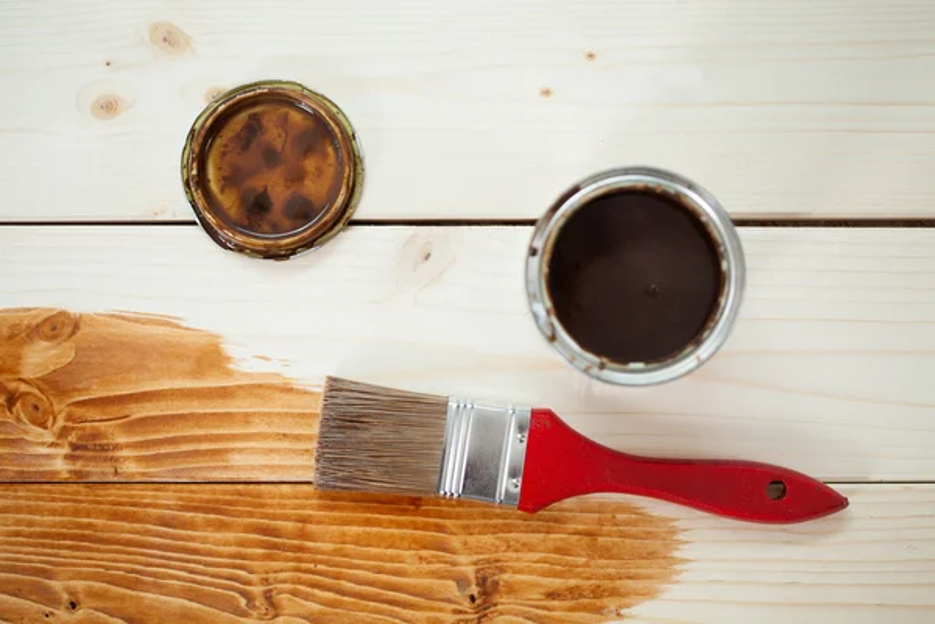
How far is the open paint can near [636, 276] from where the picture was taken? Answer in meters. Return JSON.
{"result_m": 0.499}
the depth at the metal ferrule? Answer in meters. Return JSON.
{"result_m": 0.542}
Quick one: depth of the paintbrush? Answer in meters. Return JSON.
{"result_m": 0.542}
Depth reading at the brush bristles? Answer in meters. Return JSON.
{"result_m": 0.546}
How far is the paint can lid near [271, 169] from me, looking through this camera? Answer in meters. Return JSON.
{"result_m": 0.584}
Less than 0.75 metres between the lens and the red brush handle? Return JSON.
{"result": true}
Point [150, 512] is less than 0.27 metres from camera, true? Return JSON.
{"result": false}
